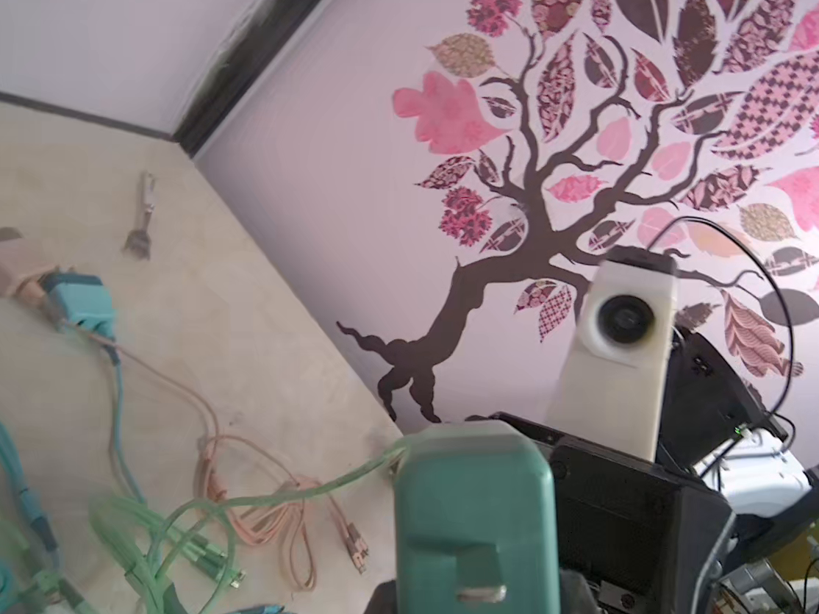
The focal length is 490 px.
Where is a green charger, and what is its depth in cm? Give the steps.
Location: (476, 523)
Endpoints: (398, 579), (558, 571)
Size in pixels = √((558 - 398)² + (579 - 571)²) = 160 px
Physical size ≈ 2.5 cm
Depth = focal length · physical size / size in pixels = 490 · 2.5 / 160 = 7.7 cm
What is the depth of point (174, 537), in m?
0.39
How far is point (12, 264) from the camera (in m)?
0.40
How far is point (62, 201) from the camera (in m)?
0.51
